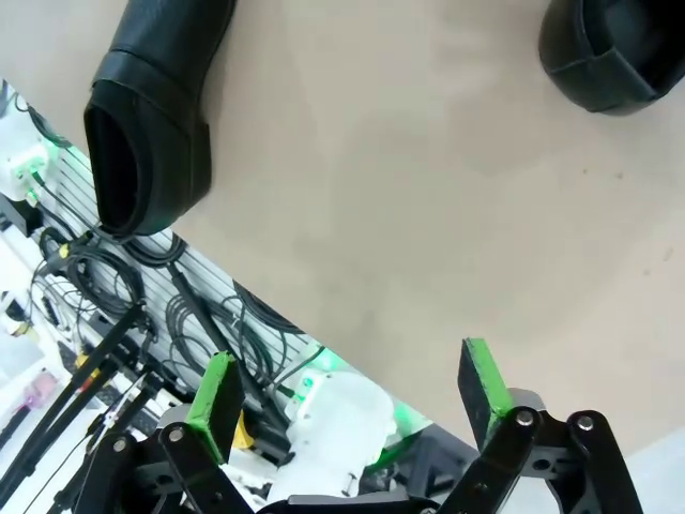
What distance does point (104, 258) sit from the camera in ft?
2.041

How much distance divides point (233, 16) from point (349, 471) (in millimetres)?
527

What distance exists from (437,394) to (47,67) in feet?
1.843

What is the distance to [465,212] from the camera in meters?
0.258

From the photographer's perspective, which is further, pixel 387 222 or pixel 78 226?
pixel 78 226

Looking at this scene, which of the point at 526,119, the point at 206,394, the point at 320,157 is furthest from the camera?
the point at 320,157

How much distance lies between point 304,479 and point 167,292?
414 mm

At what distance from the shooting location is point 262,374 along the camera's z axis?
26.31 inches

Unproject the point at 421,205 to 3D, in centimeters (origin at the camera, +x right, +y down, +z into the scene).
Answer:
(5.6, -4.4, 26.6)

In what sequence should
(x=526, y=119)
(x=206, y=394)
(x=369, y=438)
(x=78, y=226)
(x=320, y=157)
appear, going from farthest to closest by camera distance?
1. (x=78, y=226)
2. (x=369, y=438)
3. (x=320, y=157)
4. (x=526, y=119)
5. (x=206, y=394)

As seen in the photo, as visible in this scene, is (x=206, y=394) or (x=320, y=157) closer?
(x=206, y=394)

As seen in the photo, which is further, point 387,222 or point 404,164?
point 387,222

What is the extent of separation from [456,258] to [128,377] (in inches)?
30.65

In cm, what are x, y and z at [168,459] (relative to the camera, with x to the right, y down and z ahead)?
(-4.4, 4.8, 8.3)

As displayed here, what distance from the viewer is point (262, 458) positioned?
0.777 meters

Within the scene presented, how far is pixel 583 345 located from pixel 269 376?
0.532 m

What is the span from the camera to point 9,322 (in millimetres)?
853

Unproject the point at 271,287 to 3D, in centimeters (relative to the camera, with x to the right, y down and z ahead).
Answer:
(-6.6, 1.8, 35.9)

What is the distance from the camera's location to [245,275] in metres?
0.361

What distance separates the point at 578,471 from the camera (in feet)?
0.252

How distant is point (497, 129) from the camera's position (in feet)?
0.722

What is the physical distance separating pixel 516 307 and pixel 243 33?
0.291 meters

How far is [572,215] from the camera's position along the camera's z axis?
0.754 ft
